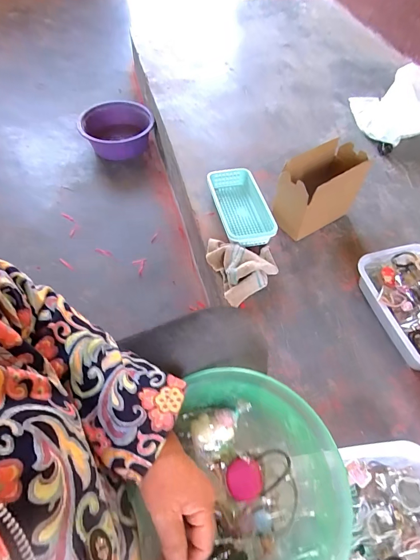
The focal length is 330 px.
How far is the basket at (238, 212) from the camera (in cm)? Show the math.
Endpoints: (227, 169), (258, 246)
Real size ≈ 22.2 cm
Apparent size = √((258 - 227)² + (246 - 169)²) = 83 px
Depth = focal length · real size / apparent size = 330 · 22.2 / 83 = 88.3 cm
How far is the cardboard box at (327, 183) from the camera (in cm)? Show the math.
Endpoints: (272, 213), (369, 160)
Real size ≈ 27.7 cm
Apparent size = √((369 - 272)² + (213 - 160)²) = 111 px
Depth = focal length · real size / apparent size = 330 · 27.7 / 111 = 82.4 cm
